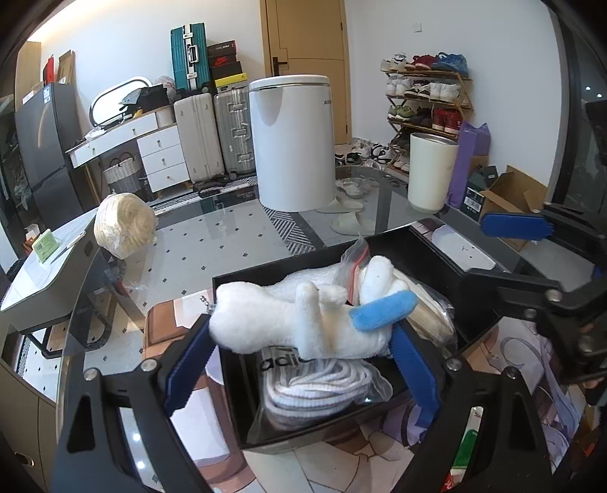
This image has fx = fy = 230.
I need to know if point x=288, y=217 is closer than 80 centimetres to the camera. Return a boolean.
True
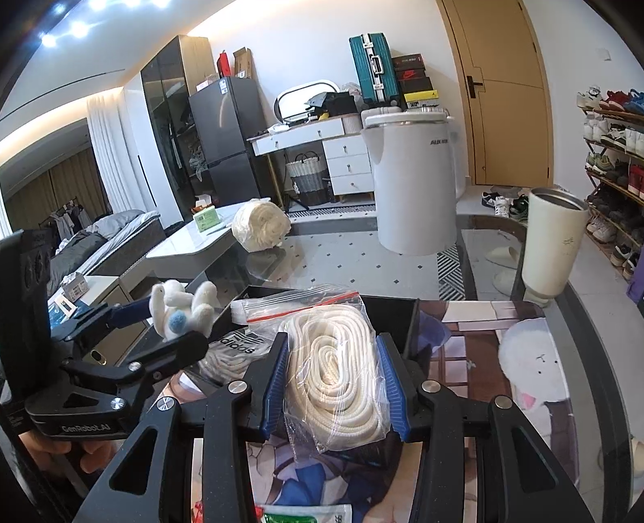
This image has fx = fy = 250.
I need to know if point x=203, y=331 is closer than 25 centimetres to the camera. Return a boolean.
True
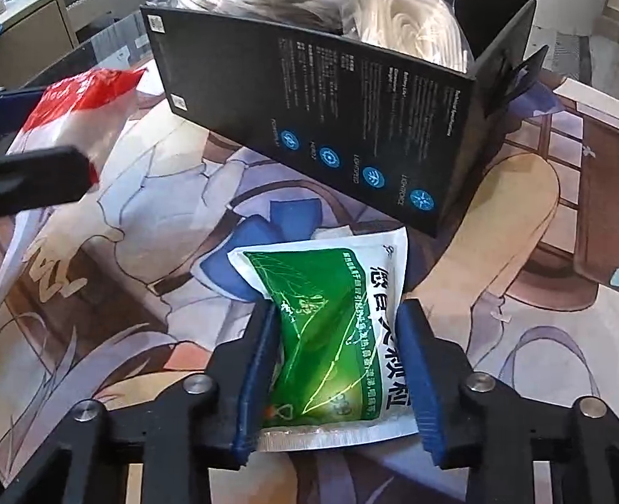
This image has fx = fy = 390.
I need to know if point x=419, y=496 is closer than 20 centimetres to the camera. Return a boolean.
True
